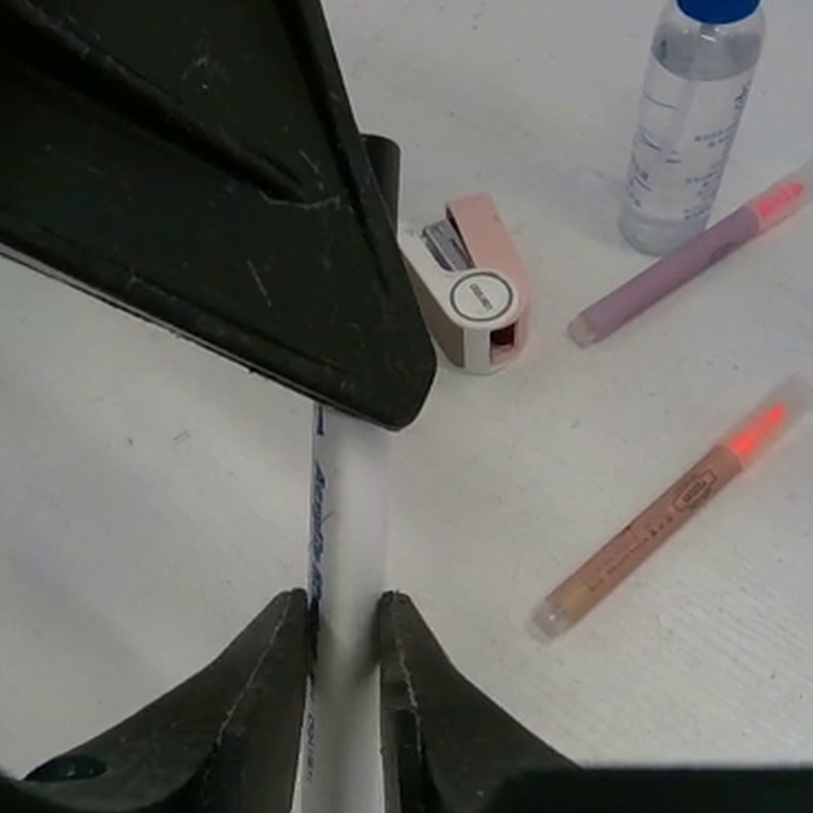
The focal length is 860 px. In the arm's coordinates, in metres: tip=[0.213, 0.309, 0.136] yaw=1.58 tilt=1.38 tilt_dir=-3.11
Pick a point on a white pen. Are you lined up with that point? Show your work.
White pen: pixel (326, 508)
Where the gripper would land if it went straight down: (342, 616)
Offset right in the image: about 0.000 m
Offset up in the image: about 0.011 m
Image right, in the arm's axes = (cos(yaw), sin(yaw)) = (cos(1.58), sin(1.58)) = (-0.009, 1.000)
Image up, in the arm's axes = (-sin(yaw), cos(yaw)) = (-1.000, -0.009)
Move = offset right * image right + offset up * image up = 0.000 * (-0.009, 1.000) + 0.011 * (-1.000, -0.009) = (-0.011, 0.000) m
Goal = tip + move = (0.213, 0.309) + (-0.011, 0.000) = (0.202, 0.309) m
Length of the move = sqrt((-0.011)^2 + 0.000^2) = 0.011 m
Lined up (within 0.02 m)? 0.011 < 0.02, so yes
